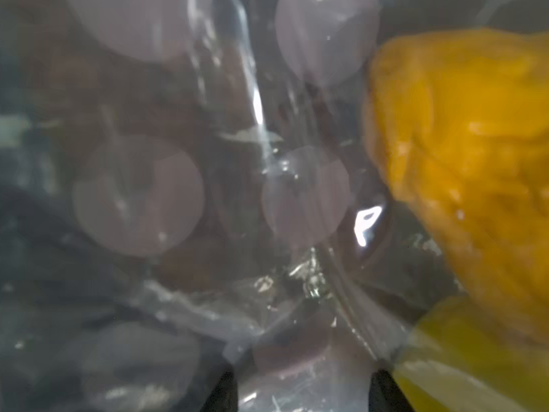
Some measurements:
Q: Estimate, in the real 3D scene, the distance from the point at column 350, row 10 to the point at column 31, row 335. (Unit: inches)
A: 4.0 inches
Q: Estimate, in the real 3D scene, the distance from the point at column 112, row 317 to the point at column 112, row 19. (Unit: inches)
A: 2.4 inches
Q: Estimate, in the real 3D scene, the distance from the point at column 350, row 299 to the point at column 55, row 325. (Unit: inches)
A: 3.1 inches
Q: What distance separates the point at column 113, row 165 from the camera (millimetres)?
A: 75 millimetres
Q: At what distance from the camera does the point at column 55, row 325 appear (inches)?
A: 3.2 inches
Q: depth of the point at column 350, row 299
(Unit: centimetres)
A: 10.8 centimetres
